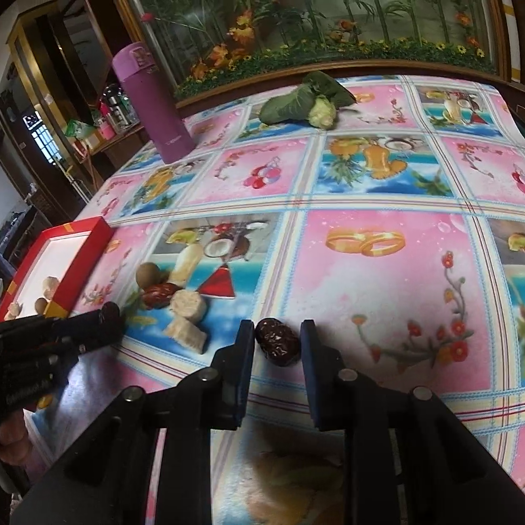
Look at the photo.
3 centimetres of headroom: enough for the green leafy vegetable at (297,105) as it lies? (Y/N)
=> N
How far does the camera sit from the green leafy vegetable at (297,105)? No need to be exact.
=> 28 centimetres
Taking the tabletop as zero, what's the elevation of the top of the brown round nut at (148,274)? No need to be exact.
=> 2 centimetres
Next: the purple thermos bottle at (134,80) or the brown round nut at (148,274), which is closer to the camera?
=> the brown round nut
